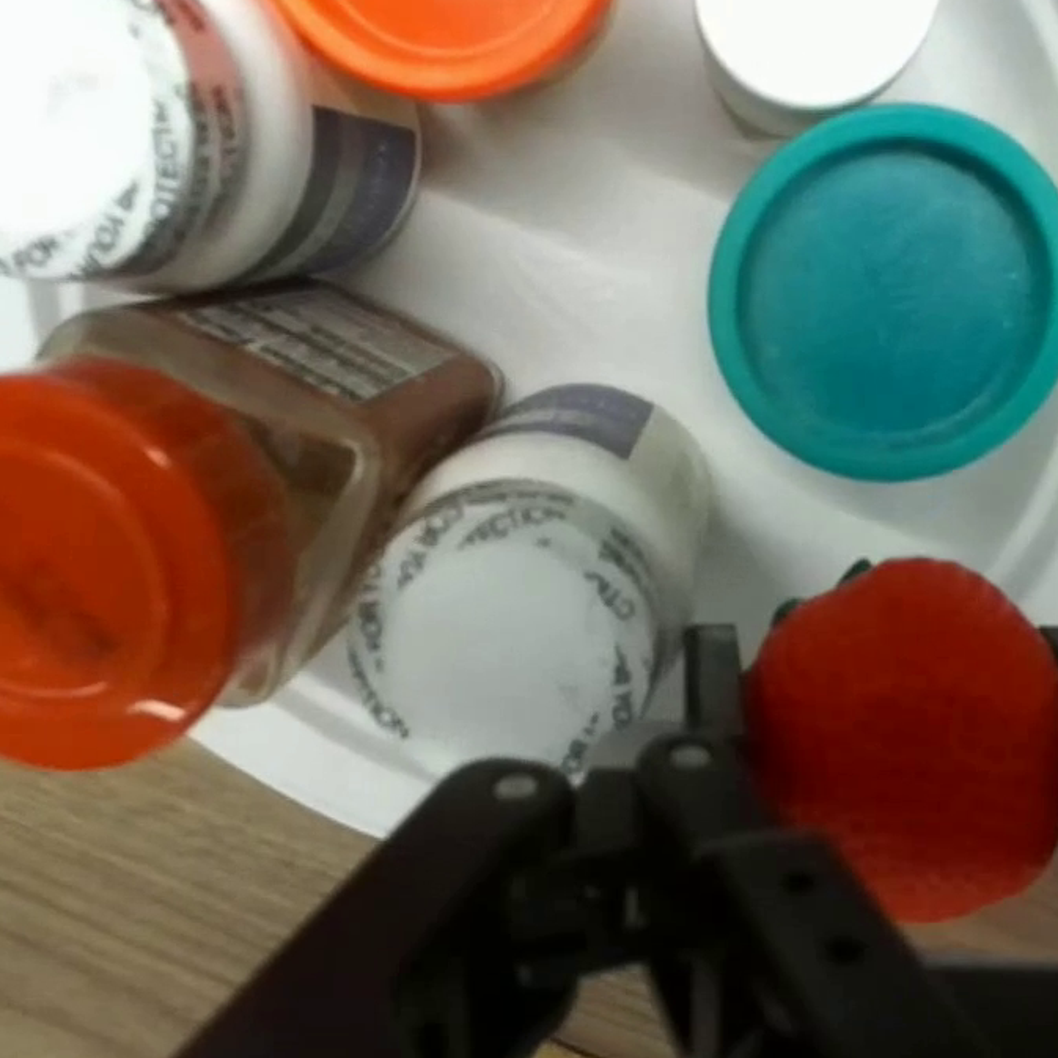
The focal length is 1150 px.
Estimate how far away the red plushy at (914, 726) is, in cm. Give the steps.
Real span ≈ 4.4 cm
Opposite edges: (790, 612), (1052, 852)
Span in pixels = √((1052 − 790)² + (852 − 612)²) = 355 px
Depth = focal length × real span / span in pixels = 1150 × 4.4 / 355 = 14.3 cm
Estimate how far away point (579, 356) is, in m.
0.217
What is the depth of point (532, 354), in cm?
21.8
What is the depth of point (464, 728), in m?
0.145
